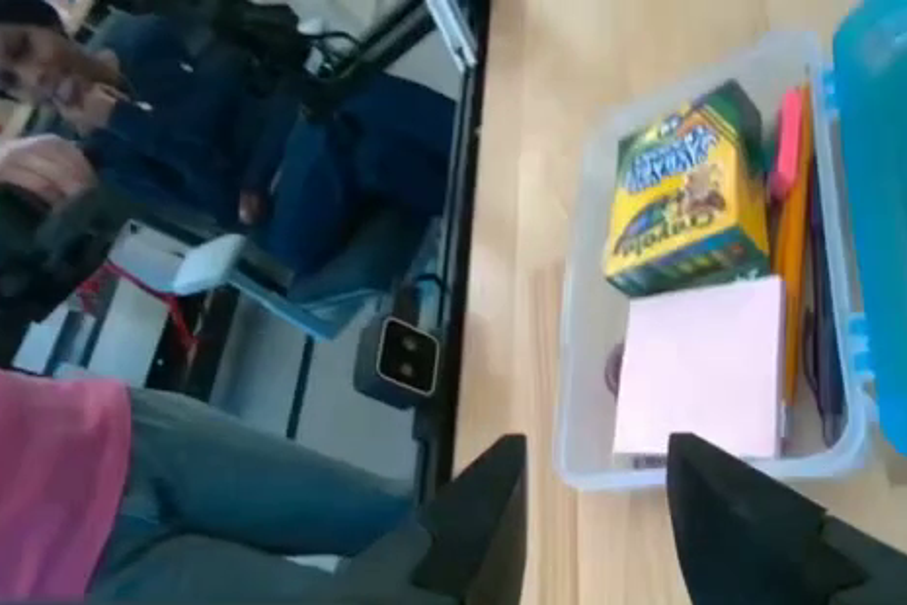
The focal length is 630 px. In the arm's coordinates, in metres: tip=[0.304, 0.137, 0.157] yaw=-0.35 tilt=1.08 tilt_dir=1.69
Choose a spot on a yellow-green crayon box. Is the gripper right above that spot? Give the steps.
Yellow-green crayon box: pixel (689, 227)
Where the gripper would land: (882, 594)
Gap right in the image: about -0.031 m
Gap up in the image: about 0.155 m
Image right, in the arm's axes = (cos(yaw), sin(yaw)) = (cos(-0.35), sin(-0.35)) = (0.939, -0.343)
Image up, in the arm's axes = (-sin(yaw), cos(yaw)) = (0.343, 0.939)
Move = gap right * image right + gap up * image up = -0.031 * (0.939, -0.343) + 0.155 * (0.343, 0.939) = (0.024, 0.156) m
Target = tip + move = (0.304, 0.137) + (0.024, 0.156) = (0.328, 0.293) m
Length of the move = sqrt(0.024^2 + 0.156^2) = 0.158 m
Lined up (within 0.02 m)? 0.158 >= 0.02, so no
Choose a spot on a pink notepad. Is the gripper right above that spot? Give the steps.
Pink notepad: pixel (701, 363)
Where the gripper would land: (882, 594)
Gap right in the image: about -0.044 m
Gap up in the image: about 0.098 m
Image right, in the arm's axes = (cos(yaw), sin(yaw)) = (cos(-0.35), sin(-0.35)) = (0.939, -0.343)
Image up, in the arm's axes = (-sin(yaw), cos(yaw)) = (0.343, 0.939)
Move = gap right * image right + gap up * image up = -0.044 * (0.939, -0.343) + 0.098 * (0.343, 0.939) = (-0.008, 0.107) m
Target = tip + move = (0.304, 0.137) + (-0.008, 0.107) = (0.296, 0.244) m
Length of the move = sqrt((-0.008)^2 + 0.107^2) = 0.107 m
Lined up (within 0.02 m)? 0.107 >= 0.02, so no
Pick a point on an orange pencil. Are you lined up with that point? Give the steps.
Orange pencil: pixel (792, 225)
Where the gripper would land: (882, 594)
Gap right in the image: about 0.005 m (measured in the arm's xy plane; from this camera angle, the point appears left of the landing spot)
Gap up in the image: about 0.154 m
Image right, in the arm's axes = (cos(yaw), sin(yaw)) = (cos(-0.35), sin(-0.35)) = (0.939, -0.343)
Image up, in the arm's axes = (-sin(yaw), cos(yaw)) = (0.343, 0.939)
Move = gap right * image right + gap up * image up = 0.005 * (0.939, -0.343) + 0.154 * (0.343, 0.939) = (0.058, 0.143) m
Target = tip + move = (0.304, 0.137) + (0.058, 0.143) = (0.362, 0.280) m
Length of the move = sqrt(0.058^2 + 0.143^2) = 0.154 m
Lined up (within 0.02 m)? 0.154 >= 0.02, so no
